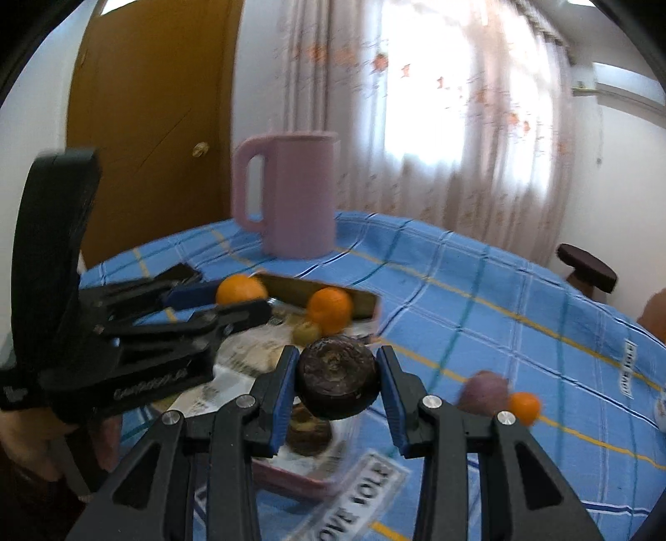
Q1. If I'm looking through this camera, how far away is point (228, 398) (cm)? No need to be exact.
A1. 19 cm

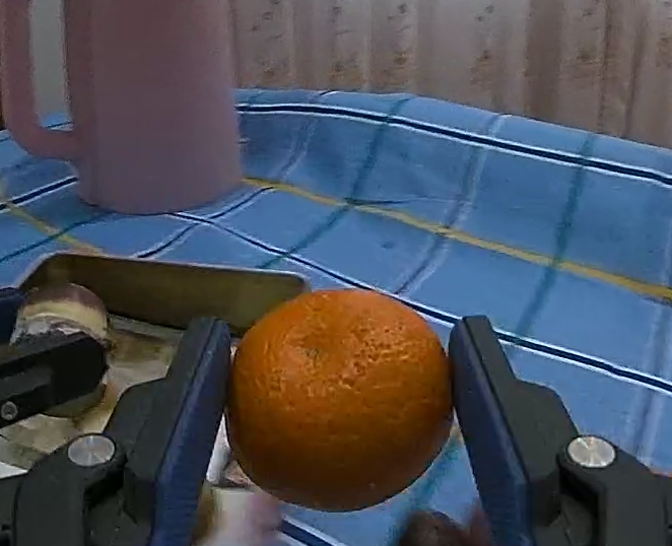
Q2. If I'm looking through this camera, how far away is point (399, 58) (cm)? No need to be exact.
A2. 119 cm

